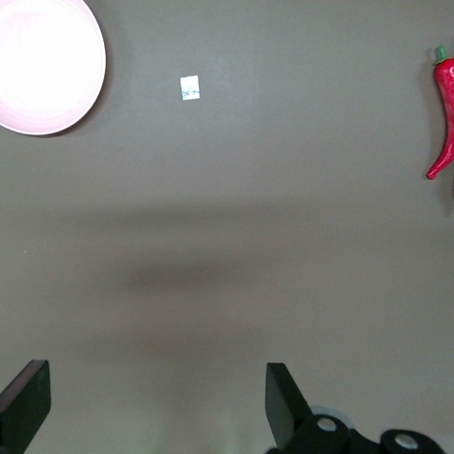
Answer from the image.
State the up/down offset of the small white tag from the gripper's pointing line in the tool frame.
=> Jog 22.9 cm up.
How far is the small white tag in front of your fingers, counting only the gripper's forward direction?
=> Approx. 36.3 cm.
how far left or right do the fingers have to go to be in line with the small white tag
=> 2.2 cm to the right, roughly.
